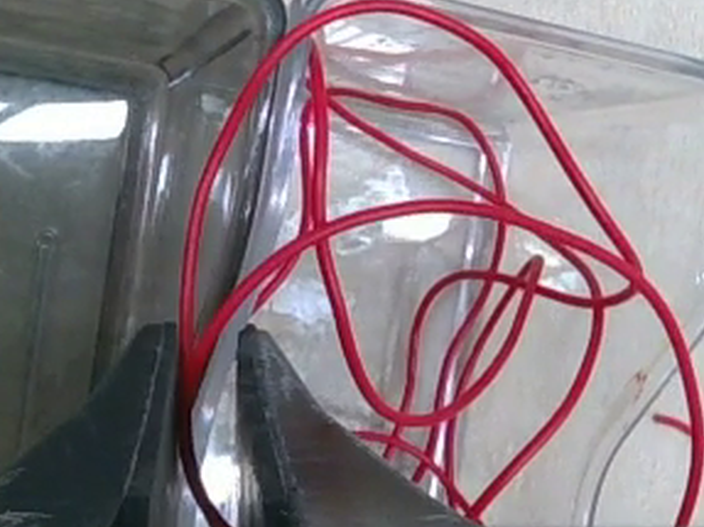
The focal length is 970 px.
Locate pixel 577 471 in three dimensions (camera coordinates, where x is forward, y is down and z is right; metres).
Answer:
(0.232, 0.048, 0.051)

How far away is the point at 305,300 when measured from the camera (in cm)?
20.2

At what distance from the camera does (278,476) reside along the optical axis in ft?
0.294

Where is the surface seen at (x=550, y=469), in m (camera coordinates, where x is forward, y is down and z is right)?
(0.229, 0.047, 0.044)

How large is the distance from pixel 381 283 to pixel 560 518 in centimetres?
7.2

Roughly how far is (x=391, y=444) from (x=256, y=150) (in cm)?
8.5

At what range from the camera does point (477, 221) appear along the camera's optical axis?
21.7 cm

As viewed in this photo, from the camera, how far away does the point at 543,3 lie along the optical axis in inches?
8.77

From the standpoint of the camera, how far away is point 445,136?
213 mm

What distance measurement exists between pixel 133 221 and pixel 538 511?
0.115m

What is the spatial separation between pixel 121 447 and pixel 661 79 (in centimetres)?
17.8

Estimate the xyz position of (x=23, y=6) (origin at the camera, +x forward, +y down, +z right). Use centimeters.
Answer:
(15.3, -4.3, -5.4)

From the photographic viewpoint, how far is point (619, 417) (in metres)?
0.236

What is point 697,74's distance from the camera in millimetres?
236

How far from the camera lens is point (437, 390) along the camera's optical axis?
216 mm

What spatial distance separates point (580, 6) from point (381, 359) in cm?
9.3

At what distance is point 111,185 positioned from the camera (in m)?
0.186

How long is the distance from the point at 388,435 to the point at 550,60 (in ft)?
0.296
